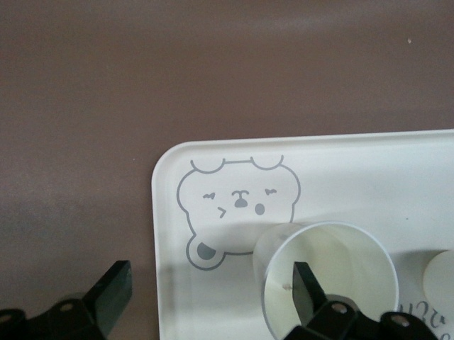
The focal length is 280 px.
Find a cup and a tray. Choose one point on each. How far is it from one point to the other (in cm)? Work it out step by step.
Cup: pixel (352, 265), depth ~ 20.4 cm
Tray: pixel (221, 191), depth ~ 22.7 cm
Gap in the image plane ~ 11.2 cm
Depth gap = 22.7 - 20.4 = 2.3 cm
Straight-line distance = sqrt(gap in the image plane**2 + depth gap**2) = sqrt(11.2**2 + 2.3**2) = 11.4 cm
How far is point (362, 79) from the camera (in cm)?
24.9
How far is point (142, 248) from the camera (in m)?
0.221
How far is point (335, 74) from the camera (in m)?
0.247
